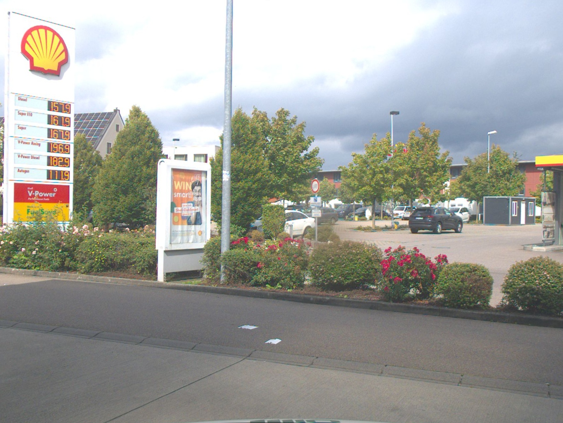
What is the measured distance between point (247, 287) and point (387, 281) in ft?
9.53

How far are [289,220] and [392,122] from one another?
16.1 metres

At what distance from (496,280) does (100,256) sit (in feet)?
28.4

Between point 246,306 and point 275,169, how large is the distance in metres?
20.9

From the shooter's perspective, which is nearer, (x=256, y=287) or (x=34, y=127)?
(x=256, y=287)

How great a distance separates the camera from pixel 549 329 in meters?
7.85

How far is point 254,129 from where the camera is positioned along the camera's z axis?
2731 cm

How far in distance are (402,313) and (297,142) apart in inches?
908

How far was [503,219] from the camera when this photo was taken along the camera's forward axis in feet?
165

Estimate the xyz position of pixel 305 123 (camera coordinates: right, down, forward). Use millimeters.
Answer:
(1324, -4697, 31987)

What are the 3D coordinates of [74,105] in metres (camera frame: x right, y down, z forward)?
(-6.58, -3.19, 17.80)

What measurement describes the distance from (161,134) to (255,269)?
2372cm

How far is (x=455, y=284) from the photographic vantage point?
8935 mm

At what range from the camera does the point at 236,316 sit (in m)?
8.43

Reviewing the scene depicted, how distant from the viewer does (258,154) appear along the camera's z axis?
2710cm

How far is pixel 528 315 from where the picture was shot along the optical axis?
8239mm

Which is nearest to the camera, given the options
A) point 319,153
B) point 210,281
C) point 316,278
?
point 316,278

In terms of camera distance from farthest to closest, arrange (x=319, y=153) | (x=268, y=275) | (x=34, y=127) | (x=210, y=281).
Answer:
(x=319, y=153) → (x=34, y=127) → (x=210, y=281) → (x=268, y=275)

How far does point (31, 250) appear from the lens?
47.2 ft

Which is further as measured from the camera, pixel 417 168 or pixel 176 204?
pixel 417 168

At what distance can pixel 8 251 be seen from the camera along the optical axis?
1465 cm

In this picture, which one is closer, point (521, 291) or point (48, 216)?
point (521, 291)

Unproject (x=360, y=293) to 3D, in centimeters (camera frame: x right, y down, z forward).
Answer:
(142, 140, 1031)
